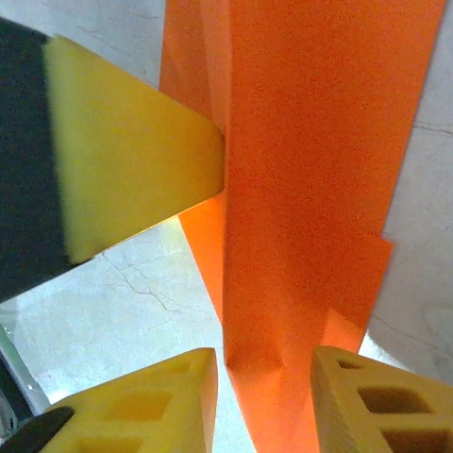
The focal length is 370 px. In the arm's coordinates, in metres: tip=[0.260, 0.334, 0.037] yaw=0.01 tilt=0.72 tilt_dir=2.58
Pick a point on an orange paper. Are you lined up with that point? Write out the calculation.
Orange paper: pixel (312, 82)
Going straight down, the gripper lands at: (310, 337)
Gap right in the picture ≈ 0.005 m
Gap up in the picture ≈ 0.072 m
Picture right, in the arm's axes = (cos(yaw), sin(yaw)) = (cos(0.01), sin(0.01)) = (1.000, 0.010)
Picture up, in the arm's axes = (-sin(yaw), cos(yaw)) = (-0.010, 1.000)
Move = gap right × picture right + gap up × picture up = 0.005 × (1.000, 0.010) + 0.072 × (-0.010, 1.000) = (0.004, 0.072) m
New position = tip + move = (0.260, 0.334) + (0.004, 0.072) = (0.264, 0.406) m
Length of the move = √(0.004² + 0.072²) = 0.072 m
Lined up (within 0.02 m)? 0.072 ≥ 0.02, so no
